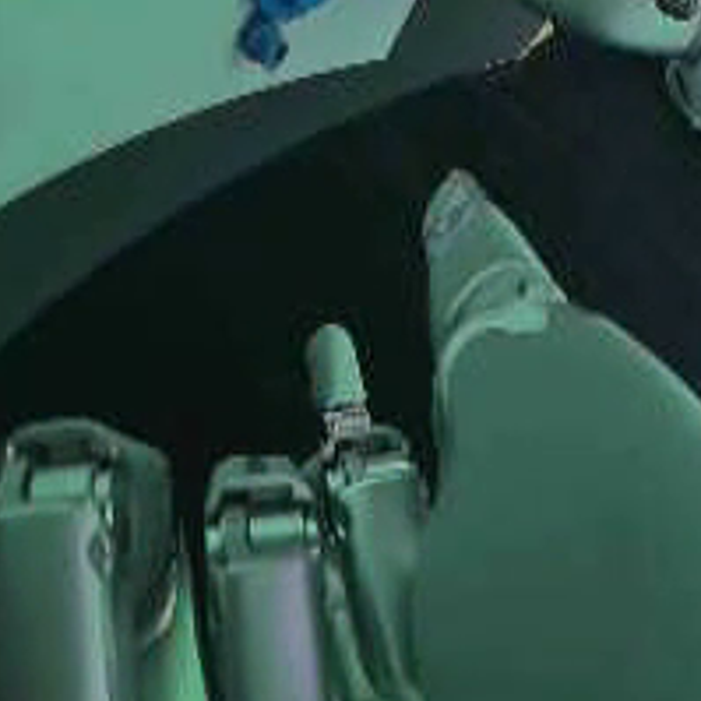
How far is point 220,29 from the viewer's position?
0.724ft

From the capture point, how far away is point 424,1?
36.3 cm

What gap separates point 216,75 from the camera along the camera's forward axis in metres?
0.244

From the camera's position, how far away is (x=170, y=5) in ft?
0.611

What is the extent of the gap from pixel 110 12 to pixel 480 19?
16.73 inches

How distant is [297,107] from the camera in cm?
35.0

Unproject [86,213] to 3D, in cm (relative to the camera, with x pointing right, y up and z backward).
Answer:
(-14.6, 6.1, -24.4)

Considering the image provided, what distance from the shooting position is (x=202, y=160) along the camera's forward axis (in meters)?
0.304

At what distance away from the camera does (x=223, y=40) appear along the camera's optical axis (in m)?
0.228

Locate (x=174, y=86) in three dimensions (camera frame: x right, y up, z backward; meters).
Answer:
(-0.092, 0.105, -0.224)

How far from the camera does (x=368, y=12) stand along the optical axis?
30.6cm

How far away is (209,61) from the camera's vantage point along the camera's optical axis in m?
0.232

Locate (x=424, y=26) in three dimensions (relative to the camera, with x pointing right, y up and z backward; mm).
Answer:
(56, 238, -398)
